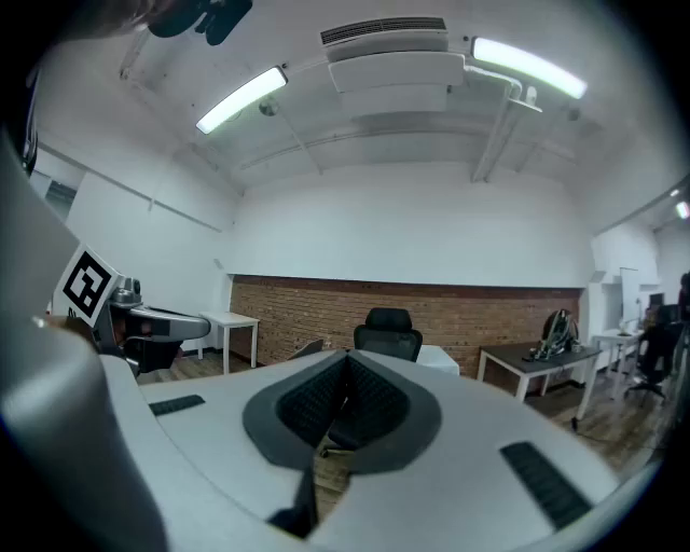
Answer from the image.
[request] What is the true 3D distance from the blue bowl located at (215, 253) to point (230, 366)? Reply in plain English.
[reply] I don't see a blue bowl.
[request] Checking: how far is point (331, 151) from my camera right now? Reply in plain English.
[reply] From the lens, point (331, 151) is about 188 cm away.
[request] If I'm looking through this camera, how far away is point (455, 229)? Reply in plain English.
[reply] The distance from the camera to point (455, 229) is 156 cm.
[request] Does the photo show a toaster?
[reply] no
